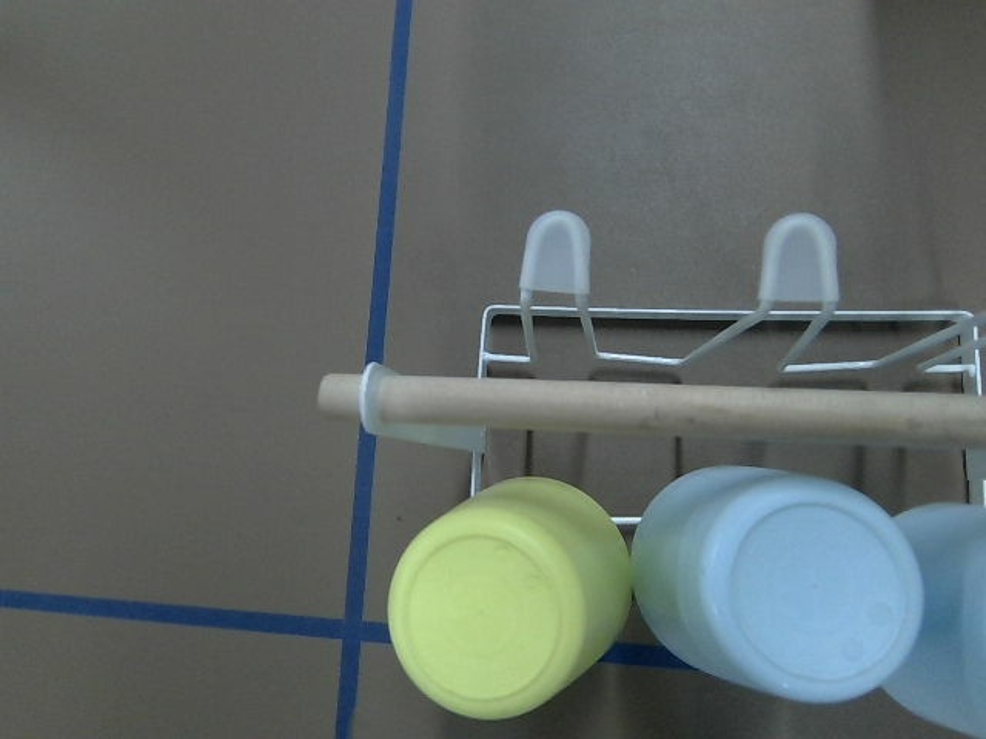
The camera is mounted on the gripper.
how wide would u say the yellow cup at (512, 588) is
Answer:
2.2 in
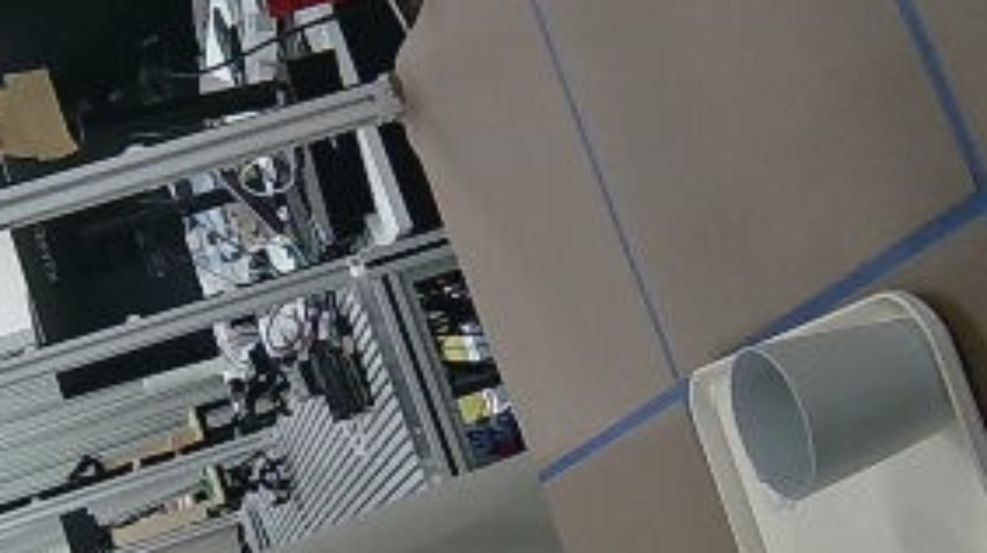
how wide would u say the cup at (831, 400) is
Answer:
2.6 in
